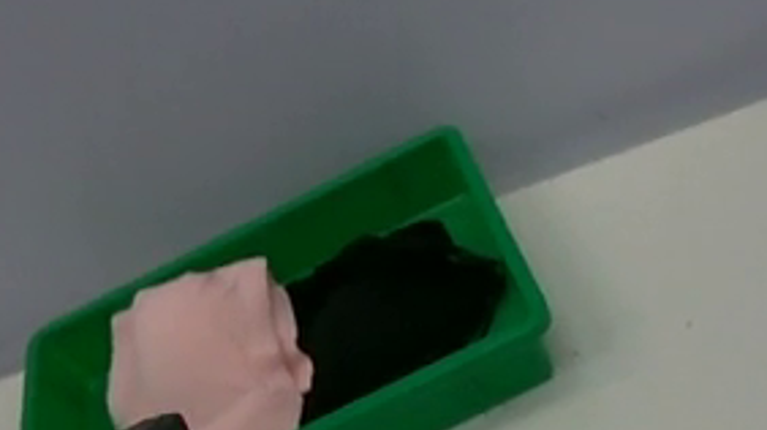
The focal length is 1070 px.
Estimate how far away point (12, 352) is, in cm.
94.2
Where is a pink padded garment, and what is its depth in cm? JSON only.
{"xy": [202, 341], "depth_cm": 74.4}
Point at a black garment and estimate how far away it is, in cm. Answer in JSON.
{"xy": [409, 295], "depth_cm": 72.2}
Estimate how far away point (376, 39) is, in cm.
78.2
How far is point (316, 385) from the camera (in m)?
0.722
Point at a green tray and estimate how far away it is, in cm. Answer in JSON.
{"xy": [425, 178], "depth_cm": 82.8}
